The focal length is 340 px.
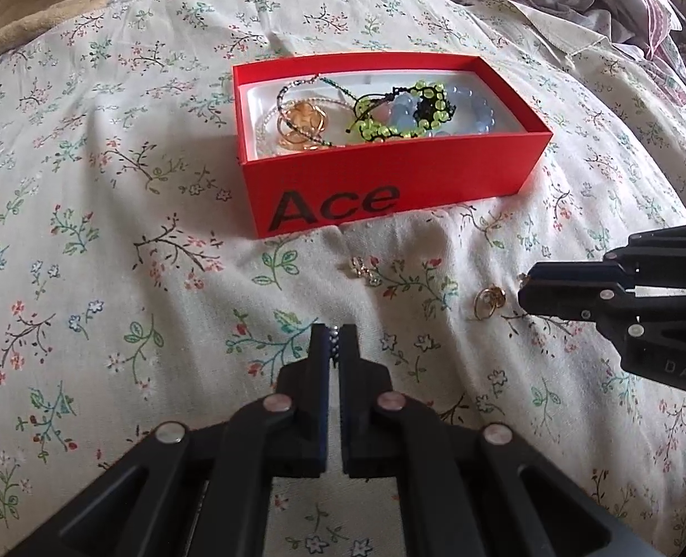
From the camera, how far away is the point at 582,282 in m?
0.133

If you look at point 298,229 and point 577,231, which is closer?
point 298,229

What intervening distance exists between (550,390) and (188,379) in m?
0.176

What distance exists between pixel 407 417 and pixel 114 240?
0.176 meters

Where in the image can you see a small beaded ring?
(332, 332)

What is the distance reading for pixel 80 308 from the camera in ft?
0.471

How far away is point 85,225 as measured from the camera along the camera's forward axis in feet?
0.550

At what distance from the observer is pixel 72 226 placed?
0.544ft

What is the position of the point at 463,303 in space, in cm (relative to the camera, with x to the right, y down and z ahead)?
(6.0, 1.3, 16.6)

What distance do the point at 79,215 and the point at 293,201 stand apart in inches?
5.67

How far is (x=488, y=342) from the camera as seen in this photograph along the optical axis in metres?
0.158

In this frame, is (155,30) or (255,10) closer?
(155,30)

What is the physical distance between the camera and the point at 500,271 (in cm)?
18.2

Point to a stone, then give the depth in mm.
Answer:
[487,300], 171 mm

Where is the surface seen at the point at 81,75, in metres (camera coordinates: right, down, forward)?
(-0.304, -0.229, 0.260)

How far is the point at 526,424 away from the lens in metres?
0.135

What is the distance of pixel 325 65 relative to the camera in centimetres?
18.8

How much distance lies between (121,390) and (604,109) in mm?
558
